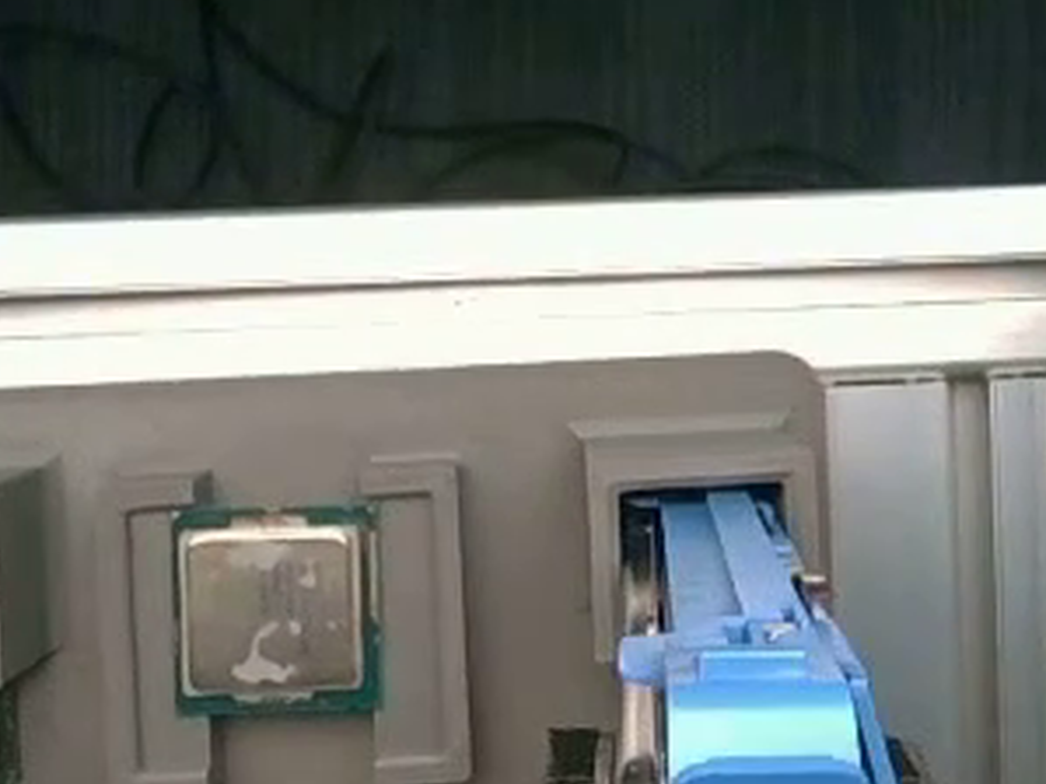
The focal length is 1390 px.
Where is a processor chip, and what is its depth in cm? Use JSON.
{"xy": [271, 579], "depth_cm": 25.0}
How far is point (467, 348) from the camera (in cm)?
27.4
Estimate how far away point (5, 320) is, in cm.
26.7
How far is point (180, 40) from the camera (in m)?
1.077
